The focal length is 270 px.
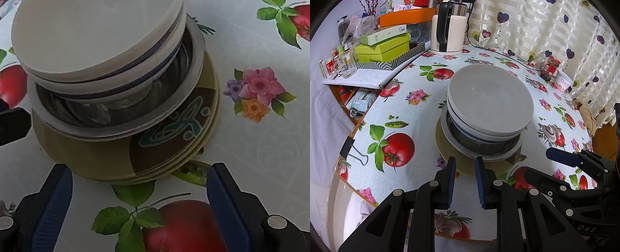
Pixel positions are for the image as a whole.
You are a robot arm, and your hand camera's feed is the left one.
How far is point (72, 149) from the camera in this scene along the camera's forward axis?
0.600 feet

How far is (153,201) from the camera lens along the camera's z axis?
0.625 feet

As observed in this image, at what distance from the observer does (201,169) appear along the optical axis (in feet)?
0.64

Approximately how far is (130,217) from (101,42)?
0.12m

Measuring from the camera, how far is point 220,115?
213 millimetres

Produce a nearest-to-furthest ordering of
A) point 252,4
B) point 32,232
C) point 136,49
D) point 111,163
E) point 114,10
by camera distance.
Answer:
1. point 32,232
2. point 136,49
3. point 114,10
4. point 111,163
5. point 252,4

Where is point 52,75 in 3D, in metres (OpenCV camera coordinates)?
(-0.051, -0.024, 0.125)

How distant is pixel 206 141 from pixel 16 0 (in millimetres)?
870

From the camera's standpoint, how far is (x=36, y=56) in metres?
0.14

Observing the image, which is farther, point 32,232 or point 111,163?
point 111,163

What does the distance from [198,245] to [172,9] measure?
0.483 ft

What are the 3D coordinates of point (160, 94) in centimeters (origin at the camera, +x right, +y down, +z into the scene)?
(0.3, -1.8, 15.7)

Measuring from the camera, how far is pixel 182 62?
16.6cm

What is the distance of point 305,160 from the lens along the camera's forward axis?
0.603ft

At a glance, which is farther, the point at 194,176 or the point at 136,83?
the point at 194,176

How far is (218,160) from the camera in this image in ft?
0.65

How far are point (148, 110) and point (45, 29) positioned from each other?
81 millimetres
